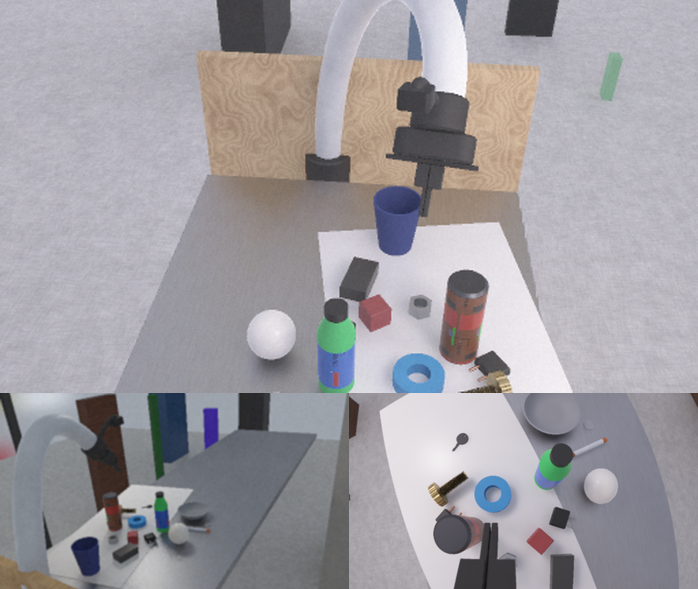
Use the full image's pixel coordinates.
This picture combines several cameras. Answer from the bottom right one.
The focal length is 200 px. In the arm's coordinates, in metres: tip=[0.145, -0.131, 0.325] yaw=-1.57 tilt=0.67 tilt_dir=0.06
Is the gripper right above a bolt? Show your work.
Bolt: at (445, 489)
Spot straight below the gripper: (506, 524)
Error right in the picture ≈ -0.112 m
Error up in the picture ≈ 0.066 m
Picture right, in the arm's axes = (cos(yaw), sin(yaw)) = (cos(-1.57), sin(-1.57)) = (0.001, -1.000)
Picture up, in the arm's axes = (-sin(yaw), cos(yaw)) = (1.000, 0.001)
Move = error right × picture right + error up × picture up = -0.112 × (0.001, -1.000) + 0.066 × (1.000, 0.001) = (0.066, 0.112) m
Goal = tip + move = (0.145, -0.131) + (0.066, 0.112) = (0.211, -0.019) m
Distance to move = √(0.066² + 0.112²) = 0.130 m
Lined up (within 0.02 m)? 0.130 ≥ 0.02, so no
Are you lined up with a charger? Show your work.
Charger: at (560, 518)
Spot straight below the gripper: (506, 524)
Error right in the picture ≈ 0.100 m
Error up in the picture ≈ 0.010 m
Picture right, in the arm's axes = (cos(yaw), sin(yaw)) = (cos(-1.57), sin(-1.57)) = (0.001, -1.000)
Picture up, in the arm's axes = (-sin(yaw), cos(yaw)) = (1.000, 0.001)
Move = error right × picture right + error up × picture up = 0.100 × (0.001, -1.000) + 0.010 × (1.000, 0.001) = (0.010, -0.100) m
Goal = tip + move = (0.145, -0.131) + (0.010, -0.100) = (0.155, -0.231) m
Distance to move = √(0.010² + (-0.100)²) = 0.100 m
Lined up (within 0.02 m)? 0.100 ≥ 0.02, so no
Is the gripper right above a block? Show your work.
Block: at (540, 541)
Spot straight below the gripper: (506, 524)
Error right in the picture ≈ 0.061 m
Error up in the picture ≈ -0.029 m
Picture right, in the arm's axes = (cos(yaw), sin(yaw)) = (cos(-1.57), sin(-1.57)) = (0.001, -1.000)
Picture up, in the arm's axes = (-sin(yaw), cos(yaw)) = (1.000, 0.001)
Move = error right × picture right + error up × picture up = 0.061 × (0.001, -1.000) + (-0.029) × (1.000, 0.001) = (-0.029, -0.061) m
Goal = tip + move = (0.145, -0.131) + (-0.029, -0.061) = (0.116, -0.192) m
Distance to move = √((-0.029)² + (-0.061)²) = 0.068 m
Lined up (within 0.02 m)? 0.068 ≥ 0.02, so no
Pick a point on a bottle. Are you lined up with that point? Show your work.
Bottle: at (553, 466)
Spot straight below the gripper: (506, 524)
Error right in the picture ≈ 0.071 m
Error up in the picture ≈ 0.079 m
Picture right, in the arm's axes = (cos(yaw), sin(yaw)) = (cos(-1.57), sin(-1.57)) = (0.001, -1.000)
Picture up, in the arm's axes = (-sin(yaw), cos(yaw)) = (1.000, 0.001)
Move = error right × picture right + error up × picture up = 0.071 × (0.001, -1.000) + 0.079 × (1.000, 0.001) = (0.079, -0.071) m
Goal = tip + move = (0.145, -0.131) + (0.079, -0.071) = (0.224, -0.202) m
Distance to move = √(0.079² + (-0.071)²) = 0.106 m
Lined up (within 0.02 m)? 0.106 ≥ 0.02, so no
